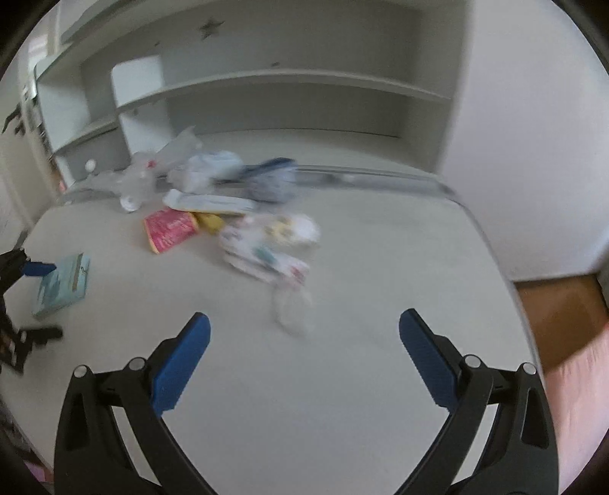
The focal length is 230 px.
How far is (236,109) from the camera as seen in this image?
0.38 meters

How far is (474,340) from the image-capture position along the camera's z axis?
0.14m

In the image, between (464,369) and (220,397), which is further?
(220,397)

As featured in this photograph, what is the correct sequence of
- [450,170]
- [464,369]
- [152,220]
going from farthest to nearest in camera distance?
[450,170] > [152,220] > [464,369]

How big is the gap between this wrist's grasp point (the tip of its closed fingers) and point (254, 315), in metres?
0.05

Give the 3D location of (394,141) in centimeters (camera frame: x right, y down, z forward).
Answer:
(17.2, -21.1, 39.0)

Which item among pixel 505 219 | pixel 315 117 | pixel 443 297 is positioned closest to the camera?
pixel 443 297

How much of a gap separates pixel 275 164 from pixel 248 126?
0.837 ft

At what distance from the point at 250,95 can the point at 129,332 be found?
1.373 feet

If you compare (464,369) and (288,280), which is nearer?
(464,369)

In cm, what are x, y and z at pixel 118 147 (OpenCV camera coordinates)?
(-33.0, -18.5, 28.2)

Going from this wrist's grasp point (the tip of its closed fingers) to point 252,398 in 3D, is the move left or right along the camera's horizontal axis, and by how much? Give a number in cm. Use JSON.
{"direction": "left", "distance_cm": 3.3}

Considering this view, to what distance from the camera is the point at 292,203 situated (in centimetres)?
24.3

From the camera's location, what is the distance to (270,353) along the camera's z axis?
0.466ft

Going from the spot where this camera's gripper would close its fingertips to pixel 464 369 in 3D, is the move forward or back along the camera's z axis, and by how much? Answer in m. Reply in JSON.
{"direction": "back", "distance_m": 0.069}

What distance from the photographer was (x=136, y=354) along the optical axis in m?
0.13

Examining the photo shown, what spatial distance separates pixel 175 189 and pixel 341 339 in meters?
0.23

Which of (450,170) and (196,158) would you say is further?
(450,170)

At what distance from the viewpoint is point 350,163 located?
0.31 metres

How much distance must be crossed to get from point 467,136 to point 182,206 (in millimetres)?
588

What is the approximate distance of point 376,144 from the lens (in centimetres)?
37.3

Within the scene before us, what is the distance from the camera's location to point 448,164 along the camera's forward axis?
474 mm

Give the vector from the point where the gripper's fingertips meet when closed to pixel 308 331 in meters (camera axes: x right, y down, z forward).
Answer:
(0.001, 0.017, 0.023)

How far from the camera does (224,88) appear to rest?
0.34 meters

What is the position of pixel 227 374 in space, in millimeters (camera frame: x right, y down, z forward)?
(-50, 79, 131)

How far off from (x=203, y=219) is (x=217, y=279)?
69mm

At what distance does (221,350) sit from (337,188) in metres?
0.21
